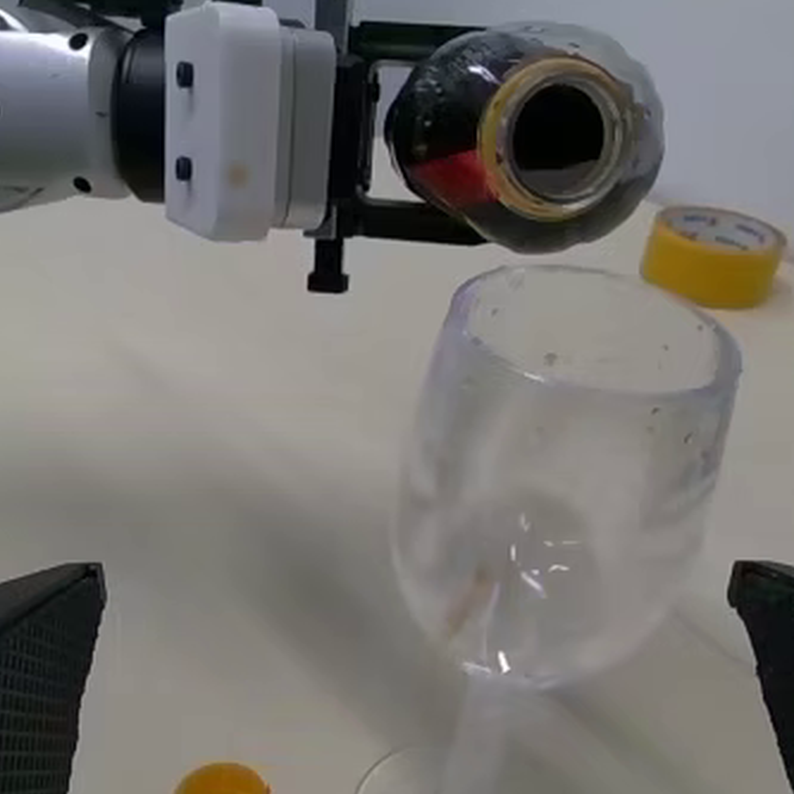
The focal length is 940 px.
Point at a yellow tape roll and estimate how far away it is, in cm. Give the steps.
Pixel: (718, 258)
Endpoints: (652, 236), (774, 276)
Span in the image = sqrt((774 - 652)**2 + (276 - 236)**2) = 128 px
Actual span ~ 8.1 cm
Depth = focal length * actual span / span in the image = 940 * 8.1 / 128 = 59.5 cm
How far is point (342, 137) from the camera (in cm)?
23.9
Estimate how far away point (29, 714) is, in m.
0.080
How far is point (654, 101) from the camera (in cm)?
21.5
